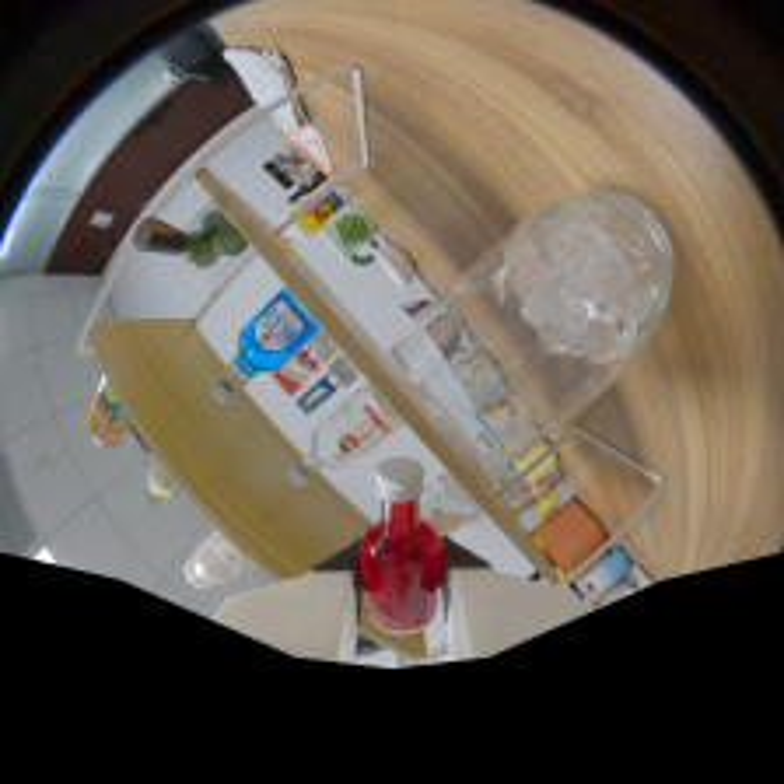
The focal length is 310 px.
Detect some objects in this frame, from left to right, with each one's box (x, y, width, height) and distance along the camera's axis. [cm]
1. clear glass bottle: [186, 532, 70, 56]; 22.0 cm
2. blue bottle: [210, 287, 108, 115]; 18.1 cm
3. clear glass bottle: [287, 385, 115, 101]; 19.6 cm
4. green plant: [336, 214, 35, 31]; 55.0 cm
5. clear glass jar: [392, 192, 284, 280]; 8.0 cm
6. clear glass of ice: [494, 192, 178, 172]; 7.7 cm
7. brown box: [536, 497, 73, 77]; 60.5 cm
8. light blue can: [584, 550, 50, 45]; 47.1 cm

